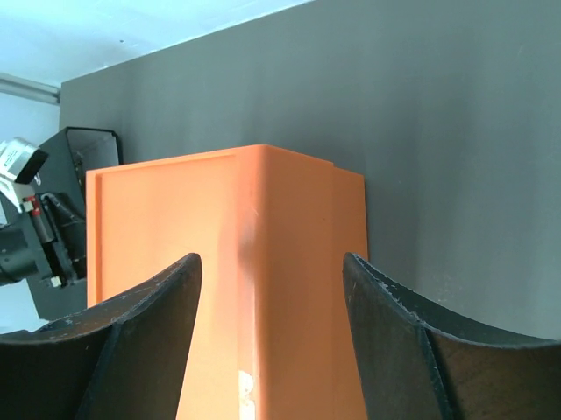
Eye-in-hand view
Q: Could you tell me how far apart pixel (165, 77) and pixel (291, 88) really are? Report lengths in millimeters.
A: Best guess: 208mm.
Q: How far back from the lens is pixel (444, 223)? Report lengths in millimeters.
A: The depth is 246mm.
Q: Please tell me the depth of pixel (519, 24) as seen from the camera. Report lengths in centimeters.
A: I'd say 22.3cm.
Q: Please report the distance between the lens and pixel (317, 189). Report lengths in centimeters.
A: Maybe 20.1cm.
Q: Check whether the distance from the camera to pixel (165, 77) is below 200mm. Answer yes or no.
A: No
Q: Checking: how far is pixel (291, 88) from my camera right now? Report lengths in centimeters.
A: Looks like 32.7cm.
